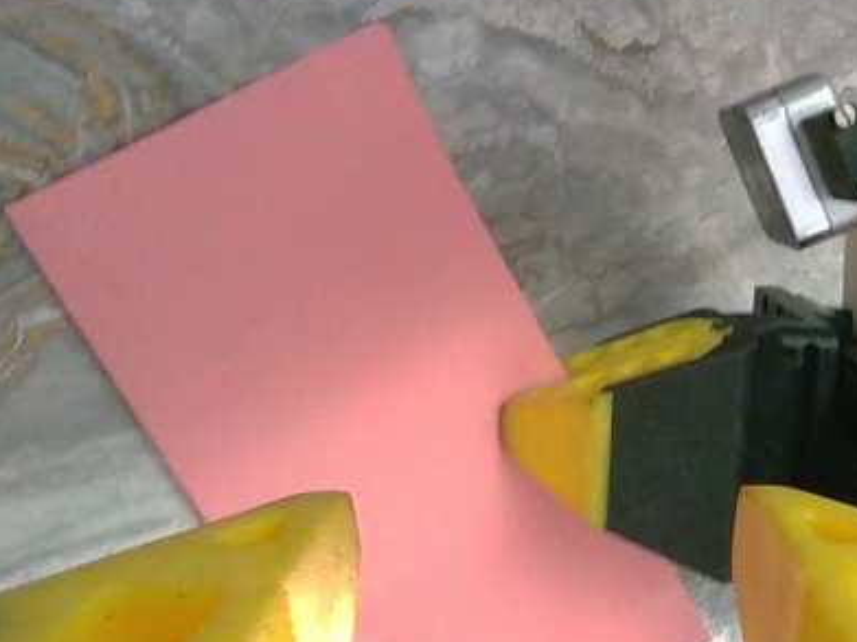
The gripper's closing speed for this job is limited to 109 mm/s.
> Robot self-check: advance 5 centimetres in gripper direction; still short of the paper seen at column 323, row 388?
yes
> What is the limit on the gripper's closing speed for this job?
The gripper's closing speed is limited to 109 mm/s.
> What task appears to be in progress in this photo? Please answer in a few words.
Handling a sheet of paper
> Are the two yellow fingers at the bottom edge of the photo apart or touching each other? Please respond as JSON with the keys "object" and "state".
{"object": "yellow fingers at the bottom edge", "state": "apart"}
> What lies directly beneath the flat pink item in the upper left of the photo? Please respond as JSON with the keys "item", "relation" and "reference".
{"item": "grey marbled surface", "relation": "under", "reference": "flat pink item"}
